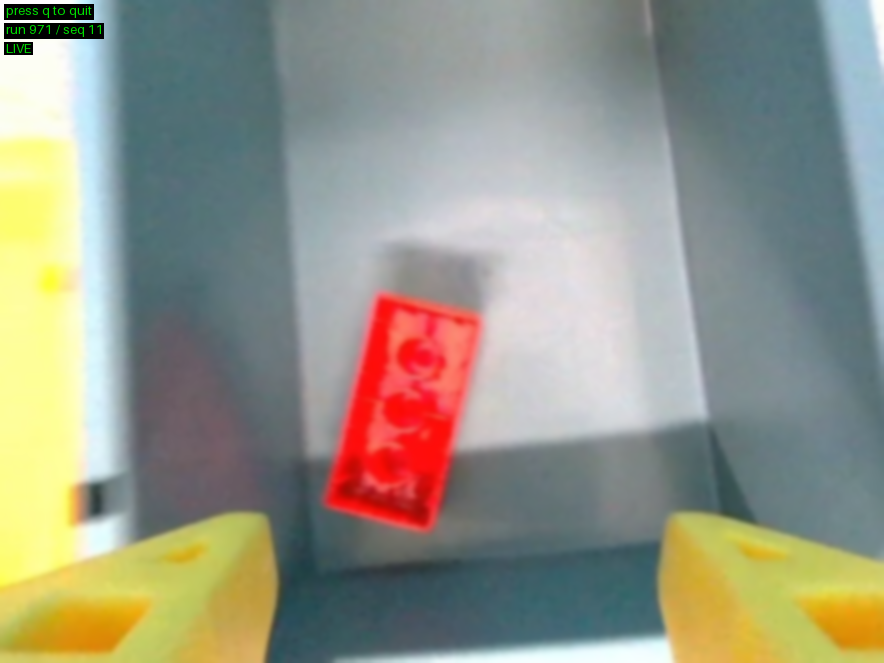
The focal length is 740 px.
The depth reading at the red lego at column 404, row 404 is 0.218 metres.
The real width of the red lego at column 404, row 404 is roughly 0.032 metres.
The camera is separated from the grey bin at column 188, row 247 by 0.166 metres.
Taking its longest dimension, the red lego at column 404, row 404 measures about 0.065 metres.
